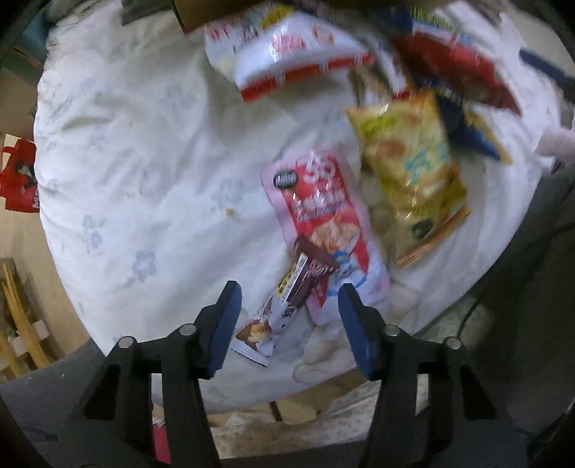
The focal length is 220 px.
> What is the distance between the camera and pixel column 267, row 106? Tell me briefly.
13 cm.
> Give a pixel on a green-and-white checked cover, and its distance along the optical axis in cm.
The camera can't see the green-and-white checked cover from here.
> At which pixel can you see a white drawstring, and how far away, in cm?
I don't see the white drawstring anywhere in the frame.
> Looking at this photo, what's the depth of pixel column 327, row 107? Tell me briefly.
Somewhere near 14 cm.
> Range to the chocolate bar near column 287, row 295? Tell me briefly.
Estimated at 13 cm.
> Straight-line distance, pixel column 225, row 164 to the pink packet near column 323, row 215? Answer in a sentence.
I'd say 7 cm.
